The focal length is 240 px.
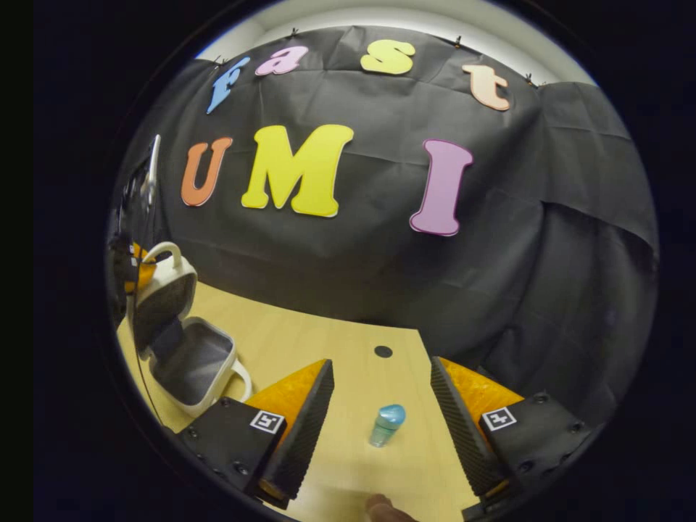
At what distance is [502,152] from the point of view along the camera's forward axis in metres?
0.632

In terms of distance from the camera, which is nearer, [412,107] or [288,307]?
[412,107]

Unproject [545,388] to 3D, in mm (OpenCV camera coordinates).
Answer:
(787, 572, 569)

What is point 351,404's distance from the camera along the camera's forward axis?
1.436 ft

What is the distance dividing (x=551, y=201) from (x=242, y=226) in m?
1.164

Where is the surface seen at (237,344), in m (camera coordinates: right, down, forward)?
(-0.319, 0.254, 0.579)

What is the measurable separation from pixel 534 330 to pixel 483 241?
486 millimetres

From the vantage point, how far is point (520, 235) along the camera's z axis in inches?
28.43

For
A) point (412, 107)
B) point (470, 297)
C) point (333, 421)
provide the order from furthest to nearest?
point (470, 297) > point (412, 107) > point (333, 421)

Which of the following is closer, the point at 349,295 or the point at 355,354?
the point at 355,354

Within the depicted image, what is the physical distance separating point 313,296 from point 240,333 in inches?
11.47

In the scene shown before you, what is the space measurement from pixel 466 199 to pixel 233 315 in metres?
0.880

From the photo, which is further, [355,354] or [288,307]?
[288,307]

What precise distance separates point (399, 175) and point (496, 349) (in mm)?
920

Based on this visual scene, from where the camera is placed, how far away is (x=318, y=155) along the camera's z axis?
67.4cm

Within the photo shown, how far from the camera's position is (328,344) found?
67.1 centimetres

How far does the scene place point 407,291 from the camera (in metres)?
0.780

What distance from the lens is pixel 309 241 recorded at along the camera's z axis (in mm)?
744

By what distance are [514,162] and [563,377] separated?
38.10 inches

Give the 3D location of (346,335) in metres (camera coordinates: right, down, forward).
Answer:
(-0.009, 0.269, 0.734)

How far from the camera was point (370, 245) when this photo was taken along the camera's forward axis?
734mm

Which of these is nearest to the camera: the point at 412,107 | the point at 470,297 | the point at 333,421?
the point at 333,421

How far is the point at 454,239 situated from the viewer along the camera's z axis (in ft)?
2.377
